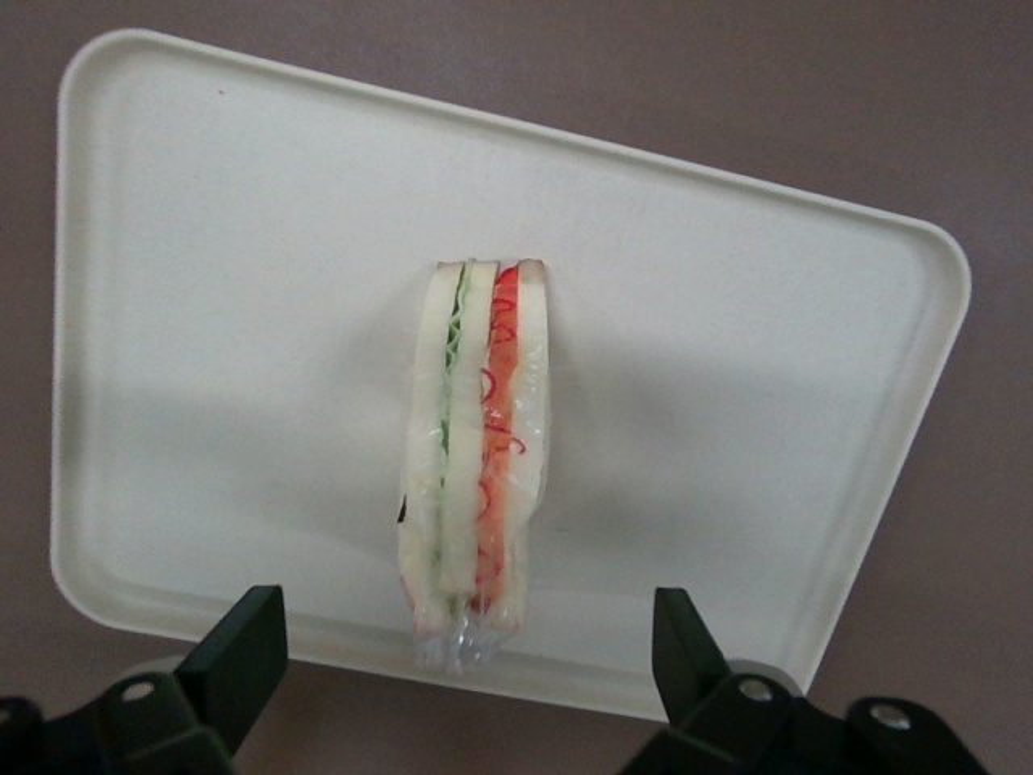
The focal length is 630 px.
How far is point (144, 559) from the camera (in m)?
0.302
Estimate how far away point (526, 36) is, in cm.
24.3
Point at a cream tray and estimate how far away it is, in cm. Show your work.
Position in the image: (727, 323)
Edge pixels: (55, 311), (881, 511)
Size in the image = √((881 − 55)² + (511 − 311)²) = 850 px
True size ≈ 38.1 cm
Distance = focal length × true size ÷ size in the image = 630 × 38.1 ÷ 850 = 28.2 cm
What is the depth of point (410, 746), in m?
0.334
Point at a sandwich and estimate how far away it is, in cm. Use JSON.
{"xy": [476, 452], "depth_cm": 21.4}
